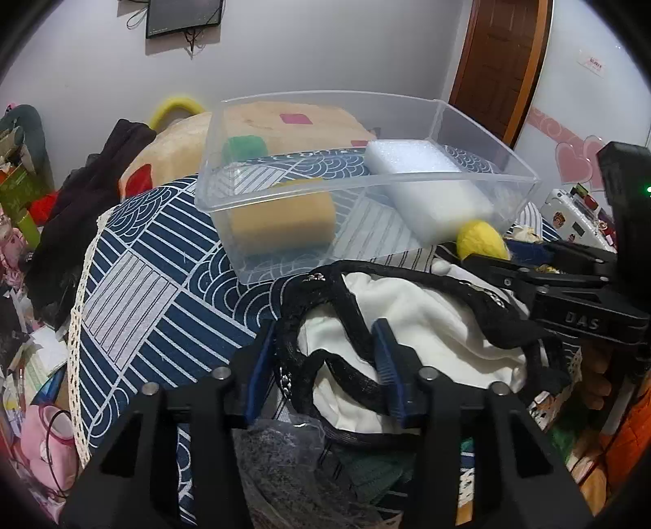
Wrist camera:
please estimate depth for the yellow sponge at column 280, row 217 11.3 cm
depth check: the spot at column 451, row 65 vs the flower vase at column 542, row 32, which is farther flower vase not visible
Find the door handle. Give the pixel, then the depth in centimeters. door handle not visible
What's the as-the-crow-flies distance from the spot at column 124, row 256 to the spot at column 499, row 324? 25.1 cm
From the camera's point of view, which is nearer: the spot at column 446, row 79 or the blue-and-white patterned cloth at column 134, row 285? the blue-and-white patterned cloth at column 134, row 285
